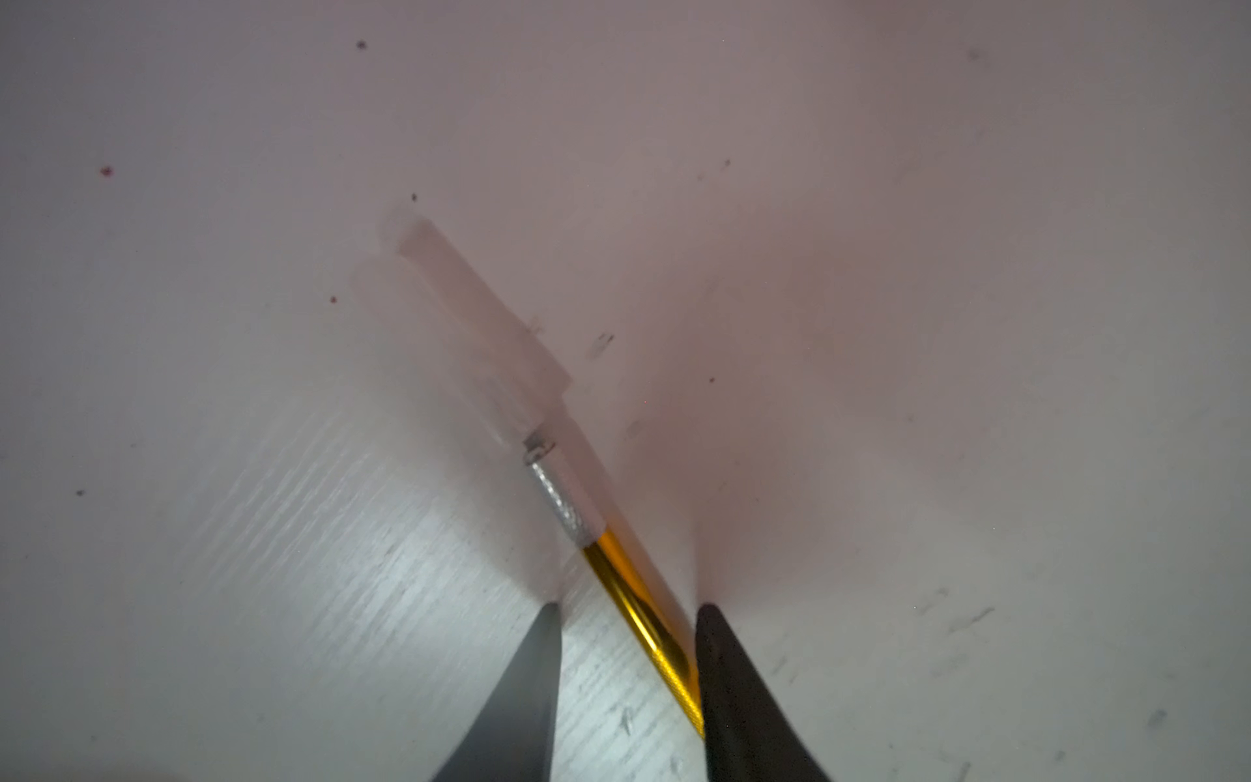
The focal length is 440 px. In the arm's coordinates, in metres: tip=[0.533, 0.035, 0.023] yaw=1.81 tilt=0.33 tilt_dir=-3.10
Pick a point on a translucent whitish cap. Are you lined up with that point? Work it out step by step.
Translucent whitish cap: at (481, 318)
Going straight down, the gripper lands at: (626, 621)
Error right in the image ≈ -0.029 m
Error up in the image ≈ 0.064 m
Image right, in the arm's axes = (cos(yaw), sin(yaw)) = (cos(1.81), sin(1.81)) = (-0.237, 0.972)
Image up, in the arm's axes = (-sin(yaw), cos(yaw)) = (-0.972, -0.237)
Move = error right × image right + error up × image up = -0.029 × (-0.237, 0.972) + 0.064 × (-0.972, -0.237) = (-0.055, -0.043) m
New position = tip + move = (0.533, 0.035) + (-0.055, -0.043) = (0.478, -0.008) m
Length of the move = √((-0.055)² + (-0.043)²) = 0.070 m
Lined up (within 0.02 m)? 0.070 ≥ 0.02, so no
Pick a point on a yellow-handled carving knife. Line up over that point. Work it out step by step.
Yellow-handled carving knife: at (613, 561)
Going straight down, the gripper lands at: (626, 621)
Error right in the image ≈ -0.003 m
Error up in the image ≈ 0.014 m
Image right, in the arm's axes = (cos(yaw), sin(yaw)) = (cos(1.81), sin(1.81)) = (-0.237, 0.972)
Image up, in the arm's axes = (-sin(yaw), cos(yaw)) = (-0.972, -0.237)
Move = error right × image right + error up × image up = -0.003 × (-0.237, 0.972) + 0.014 × (-0.972, -0.237) = (-0.013, -0.006) m
New position = tip + move = (0.533, 0.035) + (-0.013, -0.006) = (0.520, 0.029) m
Length of the move = √((-0.013)² + (-0.006)²) = 0.014 m
Lined up to begin with (within 0.02 m)? 0.014 < 0.02, so yes
